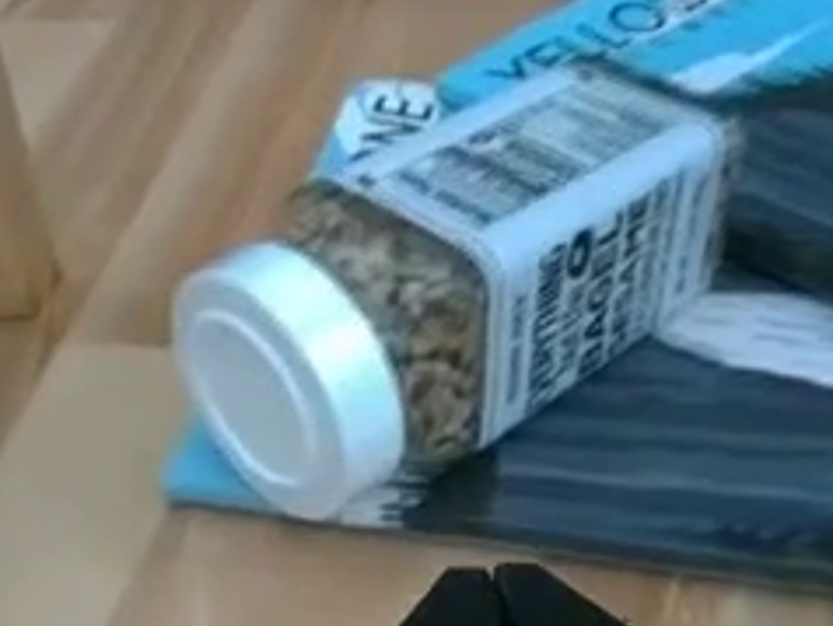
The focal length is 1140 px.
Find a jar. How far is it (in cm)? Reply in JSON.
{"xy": [495, 253], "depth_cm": 17.9}
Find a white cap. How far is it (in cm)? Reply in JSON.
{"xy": [278, 344], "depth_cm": 16.9}
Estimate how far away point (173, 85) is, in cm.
33.5
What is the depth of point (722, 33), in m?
0.296
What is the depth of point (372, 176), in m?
0.194
